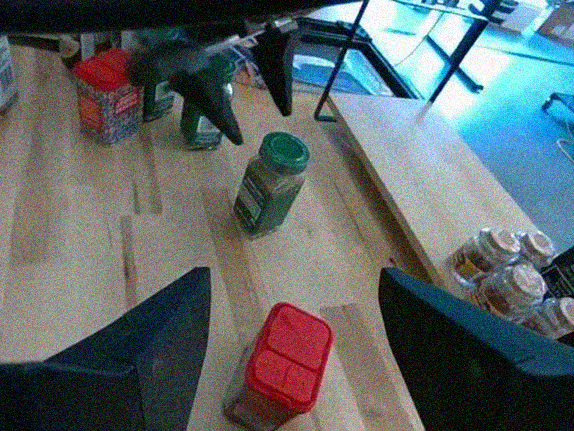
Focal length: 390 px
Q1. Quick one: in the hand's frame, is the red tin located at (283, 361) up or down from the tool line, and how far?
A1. 11.7 centimetres down.

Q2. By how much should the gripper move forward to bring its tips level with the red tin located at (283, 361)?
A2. Roughly 10.3 centimetres.

